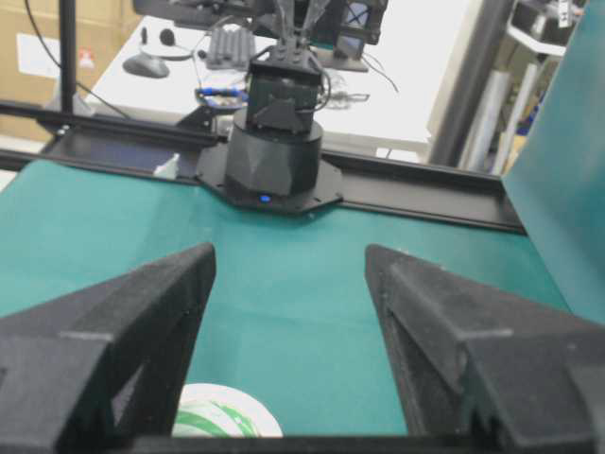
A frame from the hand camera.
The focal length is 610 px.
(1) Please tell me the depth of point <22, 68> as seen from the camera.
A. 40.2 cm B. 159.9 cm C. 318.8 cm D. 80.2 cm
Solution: C
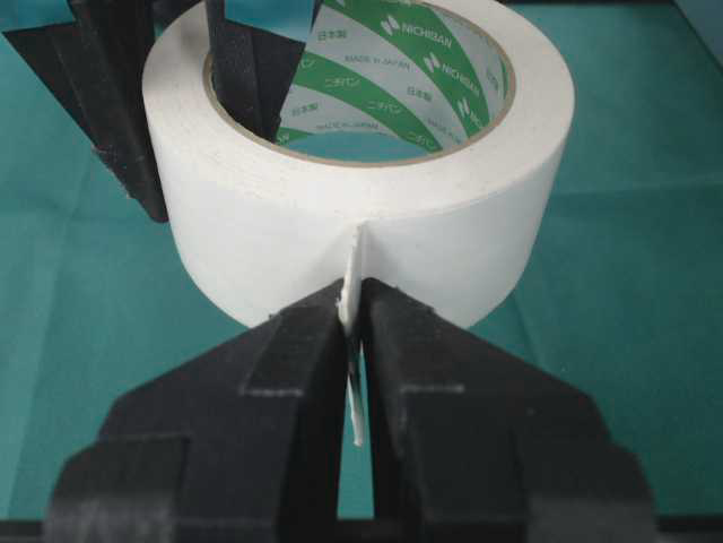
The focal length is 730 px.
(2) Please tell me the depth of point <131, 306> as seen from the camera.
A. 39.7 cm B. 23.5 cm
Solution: A
